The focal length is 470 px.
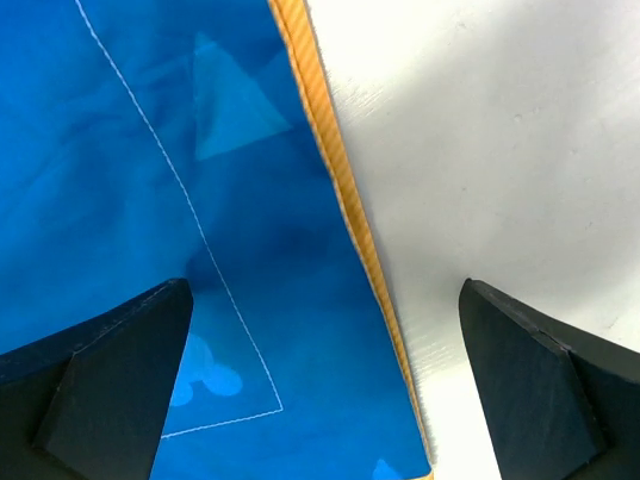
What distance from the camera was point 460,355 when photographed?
0.159 metres

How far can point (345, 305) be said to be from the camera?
0.500 ft

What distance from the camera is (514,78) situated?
120 millimetres

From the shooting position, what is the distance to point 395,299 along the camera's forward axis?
15.1 cm

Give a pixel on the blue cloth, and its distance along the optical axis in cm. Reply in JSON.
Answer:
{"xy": [124, 119], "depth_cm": 13.2}

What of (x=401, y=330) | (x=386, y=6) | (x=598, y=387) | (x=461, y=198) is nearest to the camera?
(x=598, y=387)

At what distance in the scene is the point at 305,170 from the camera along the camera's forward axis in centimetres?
13.4

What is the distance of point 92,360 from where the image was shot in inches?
3.55

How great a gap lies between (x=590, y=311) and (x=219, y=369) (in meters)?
0.125

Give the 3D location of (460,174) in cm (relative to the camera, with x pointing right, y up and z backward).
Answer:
(4.0, 1.9, -13.2)

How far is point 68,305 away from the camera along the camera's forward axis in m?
0.161

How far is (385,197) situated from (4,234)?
12.2 cm

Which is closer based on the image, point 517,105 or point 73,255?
point 517,105

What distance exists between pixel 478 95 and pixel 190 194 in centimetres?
8.6

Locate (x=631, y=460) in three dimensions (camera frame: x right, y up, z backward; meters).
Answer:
(0.043, -0.031, -0.065)

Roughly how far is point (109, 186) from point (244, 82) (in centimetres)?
5.3

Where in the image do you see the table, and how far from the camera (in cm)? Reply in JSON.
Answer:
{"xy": [519, 119], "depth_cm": 12.4}

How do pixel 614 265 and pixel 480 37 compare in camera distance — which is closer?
pixel 480 37

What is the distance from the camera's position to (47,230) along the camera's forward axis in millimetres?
148
